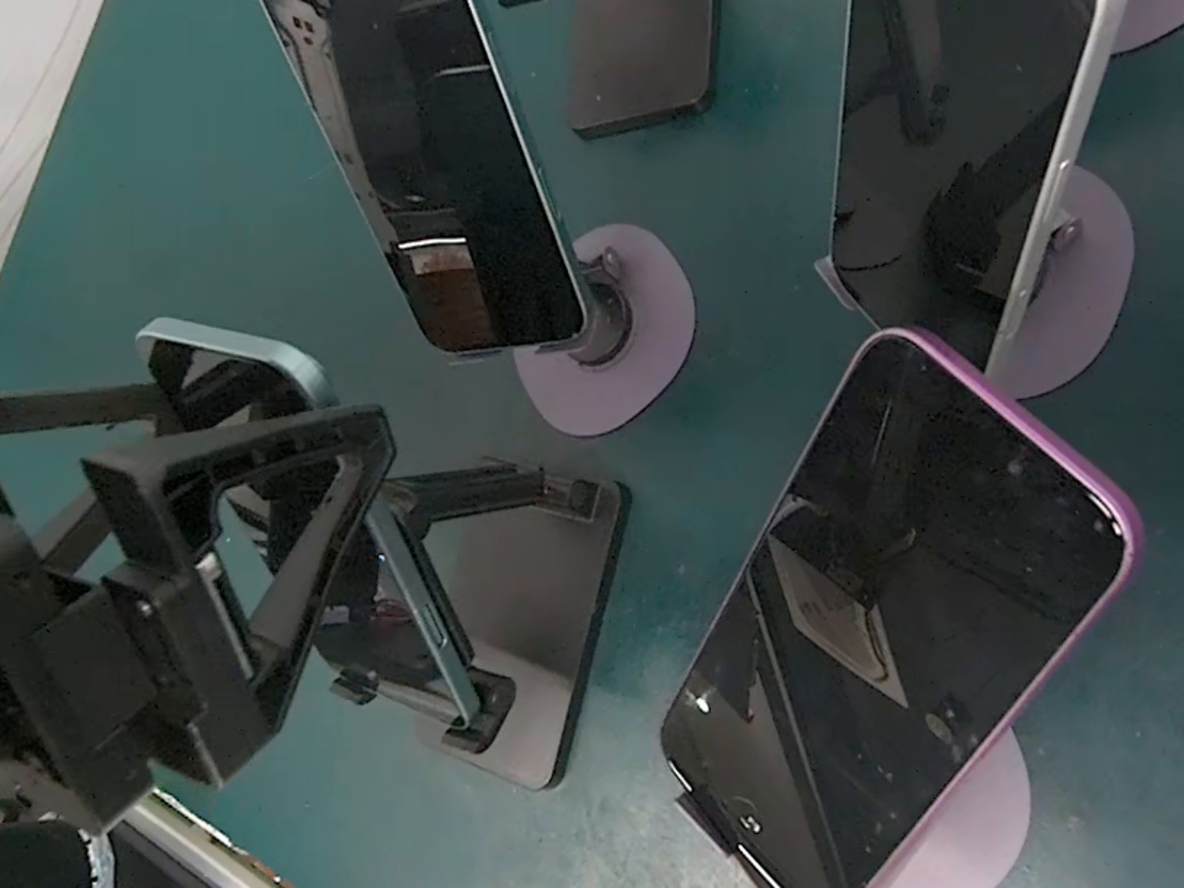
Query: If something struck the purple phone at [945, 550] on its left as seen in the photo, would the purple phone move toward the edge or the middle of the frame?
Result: the edge
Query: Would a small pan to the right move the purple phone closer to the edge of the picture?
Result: no
